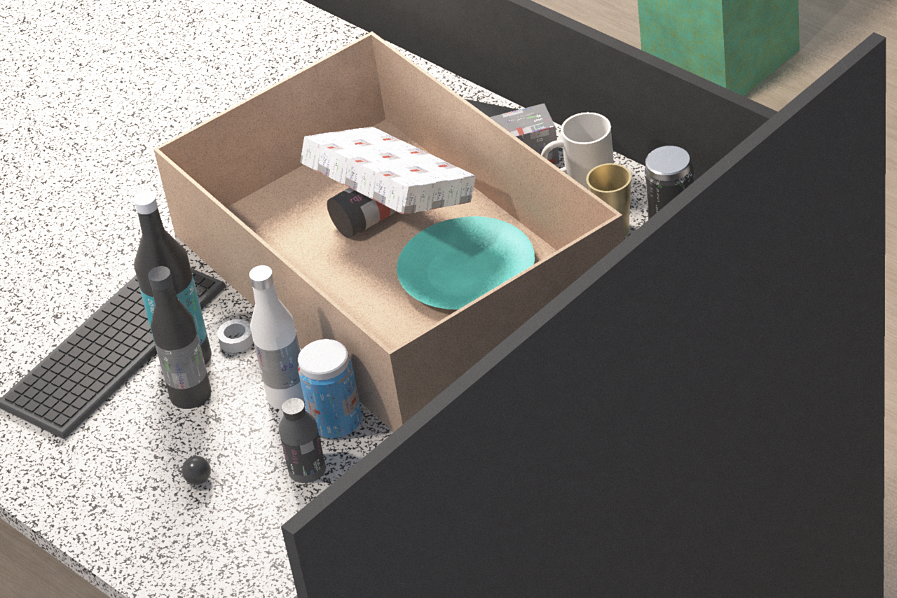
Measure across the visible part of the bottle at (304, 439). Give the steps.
Actual size ≈ 5.1 cm
Edge pixels: (281, 444), (319, 436)
Apparent size = √((319 - 281)² + (444 - 436)²) = 39 px
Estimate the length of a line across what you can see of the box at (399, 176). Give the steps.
Actual size ≈ 24.3 cm
Edge pixels: (313, 135), (458, 204)
Apparent size = √((458 - 313)² + (204 - 135)²) = 161 px
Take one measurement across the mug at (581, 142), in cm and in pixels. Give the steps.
Actual size ≈ 8.9 cm
Edge pixels: (561, 127), (608, 162)
Apparent size = √((608 - 561)² + (162 - 127)²) = 59 px
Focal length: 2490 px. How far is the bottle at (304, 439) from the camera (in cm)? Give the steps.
Depth = focal length · actual size / apparent size = 2490 · 5.1 / 39 = 325.6 cm
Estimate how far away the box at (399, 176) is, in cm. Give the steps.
Depth = focal length · actual size / apparent size = 2490 · 24.3 / 161 = 375.8 cm
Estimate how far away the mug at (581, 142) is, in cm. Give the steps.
Depth = focal length · actual size / apparent size = 2490 · 8.9 / 59 = 375.6 cm
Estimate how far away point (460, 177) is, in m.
3.619
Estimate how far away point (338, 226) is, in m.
3.733
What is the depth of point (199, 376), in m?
3.476
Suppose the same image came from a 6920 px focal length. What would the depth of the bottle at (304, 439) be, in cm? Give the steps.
Depth = focal length · actual size / apparent size = 6920 · 5.1 / 39 = 904.9 cm
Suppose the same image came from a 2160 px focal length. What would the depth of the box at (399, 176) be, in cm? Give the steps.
Depth = focal length · actual size / apparent size = 2160 · 24.3 / 161 = 326.0 cm
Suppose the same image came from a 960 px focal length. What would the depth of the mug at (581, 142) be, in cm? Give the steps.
Depth = focal length · actual size / apparent size = 960 · 8.9 / 59 = 144.8 cm
